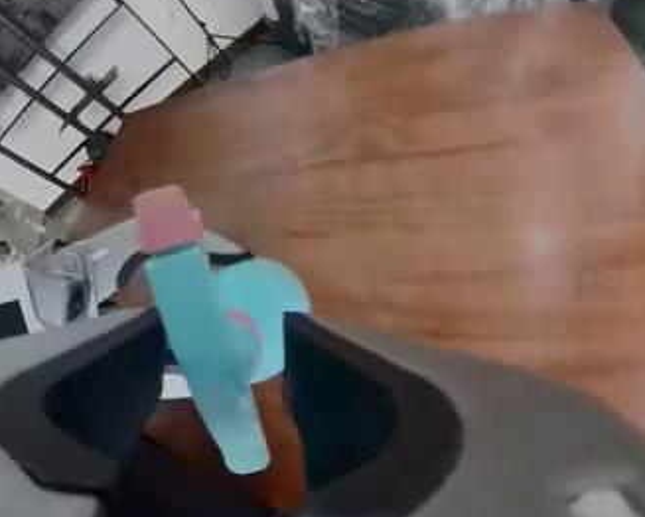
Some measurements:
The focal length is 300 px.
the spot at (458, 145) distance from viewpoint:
31.8 cm
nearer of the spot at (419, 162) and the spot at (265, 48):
The spot at (419, 162)
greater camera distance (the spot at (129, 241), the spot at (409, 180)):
The spot at (409, 180)
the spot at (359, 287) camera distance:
31.5 cm
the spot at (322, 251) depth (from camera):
33.6 cm
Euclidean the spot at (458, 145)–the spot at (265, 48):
163.0 cm
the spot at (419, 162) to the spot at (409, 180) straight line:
2.4 cm
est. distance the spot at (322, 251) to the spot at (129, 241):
21.2 cm
